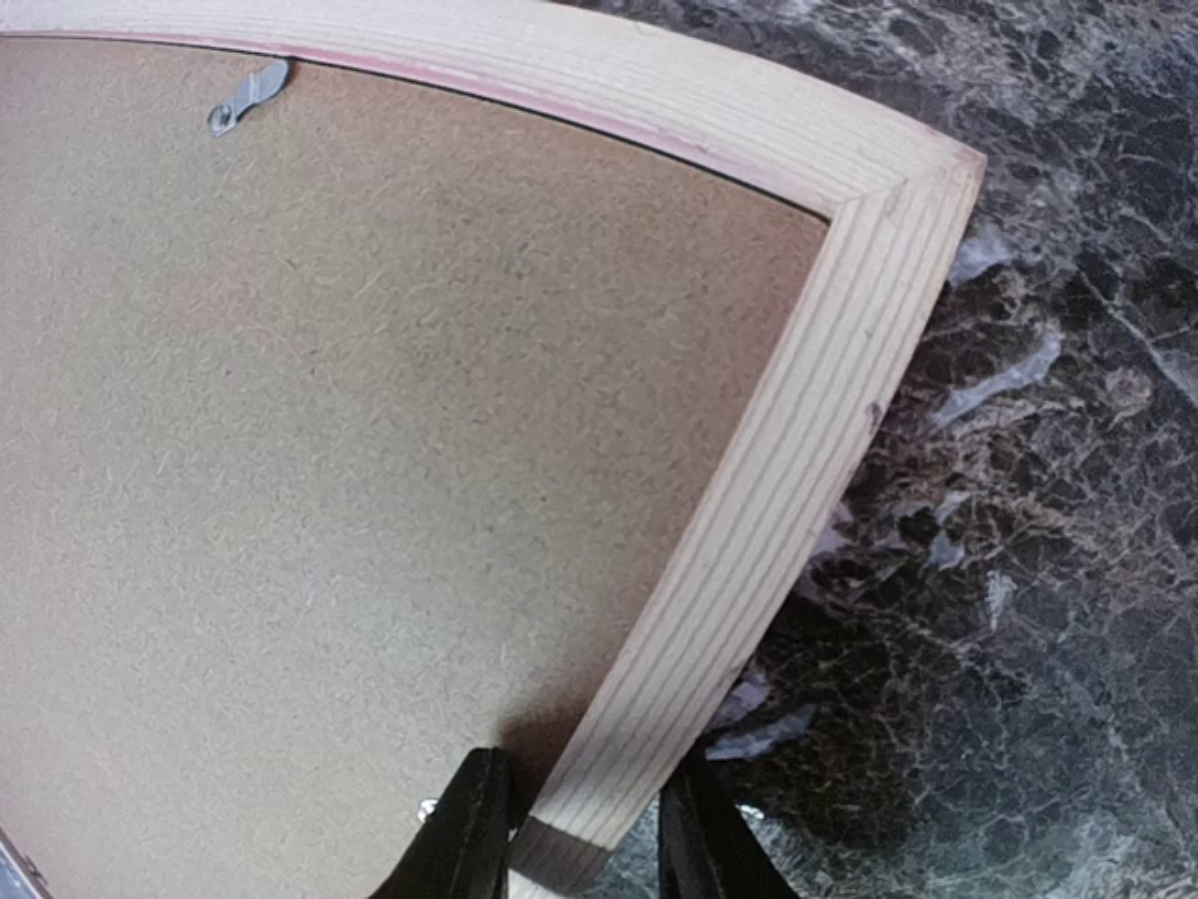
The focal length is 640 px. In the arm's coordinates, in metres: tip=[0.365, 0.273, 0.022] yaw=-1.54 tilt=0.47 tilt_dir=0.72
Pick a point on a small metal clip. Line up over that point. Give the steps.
Small metal clip: at (264, 83)
Where the gripper would land: (584, 776)
Gap right in the picture ≈ -0.063 m
Gap up in the picture ≈ 0.123 m
Picture right, in the arm's axes = (cos(yaw), sin(yaw)) = (cos(-1.54), sin(-1.54)) = (0.031, -1.000)
Picture up, in the arm's axes = (-sin(yaw), cos(yaw)) = (1.000, 0.031)
Move = gap right · picture right + gap up · picture up = -0.063 · (0.031, -1.000) + 0.123 · (1.000, 0.031) = (0.121, 0.067) m
New position = tip + move = (0.365, 0.273) + (0.121, 0.067) = (0.486, 0.340) m
Distance to move = √(0.121² + 0.067²) = 0.138 m
Lined up to begin with (within 0.02 m)? 0.138 ≥ 0.02, so no
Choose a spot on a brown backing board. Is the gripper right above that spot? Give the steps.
Brown backing board: at (380, 373)
Where the gripper would land: (584, 776)
Gap right in the picture ≈ -0.033 m
Gap up in the picture ≈ 0.064 m
Picture right, in the arm's axes = (cos(yaw), sin(yaw)) = (cos(-1.54), sin(-1.54)) = (0.031, -1.000)
Picture up, in the arm's axes = (-sin(yaw), cos(yaw)) = (1.000, 0.031)
Move = gap right · picture right + gap up · picture up = -0.033 · (0.031, -1.000) + 0.064 · (1.000, 0.031) = (0.063, 0.035) m
New position = tip + move = (0.365, 0.273) + (0.063, 0.035) = (0.428, 0.308) m
Distance to move = √(0.063² + 0.035²) = 0.072 m
Lined up (within 0.02 m)? 0.072 ≥ 0.02, so no
